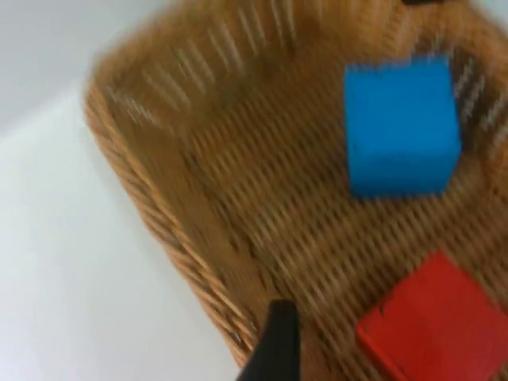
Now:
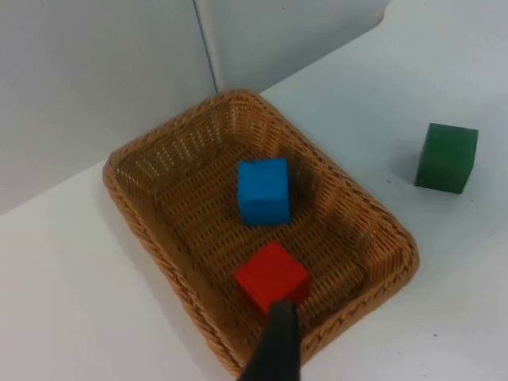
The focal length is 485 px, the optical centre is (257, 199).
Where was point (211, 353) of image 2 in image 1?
out of view
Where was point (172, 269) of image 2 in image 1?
[226, 313]
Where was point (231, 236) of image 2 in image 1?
[326, 217]
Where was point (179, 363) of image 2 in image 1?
out of view
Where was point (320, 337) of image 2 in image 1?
out of view
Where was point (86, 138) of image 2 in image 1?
[57, 34]
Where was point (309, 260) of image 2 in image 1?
[489, 272]
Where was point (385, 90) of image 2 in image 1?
out of view
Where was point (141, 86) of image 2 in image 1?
out of view
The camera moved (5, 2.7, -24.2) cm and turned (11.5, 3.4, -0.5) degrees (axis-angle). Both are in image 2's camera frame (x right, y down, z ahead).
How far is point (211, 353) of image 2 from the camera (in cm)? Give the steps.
In image 1: out of view, so can't triangulate
Depth ≈ 45.7 cm
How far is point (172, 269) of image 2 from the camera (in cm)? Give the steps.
In image 1: (226, 313)
Lens distortion: small
Corrected for the turn = (226, 313) rotated by (-11.5, -3.4, 0.5) degrees = (192, 423)
Shift in y = 423 - 269 = 154 px
Pixels from centre = 423 - 199 = 224 px
Depth = (focal length * move down - pixels from centre * move ahead) / shift = (485 * 2.7 - 224 * (-24.2)) / 154 = (1309.5 - (-5420.8)) / 154 = 6730.3 / 154 = 43.7 cm
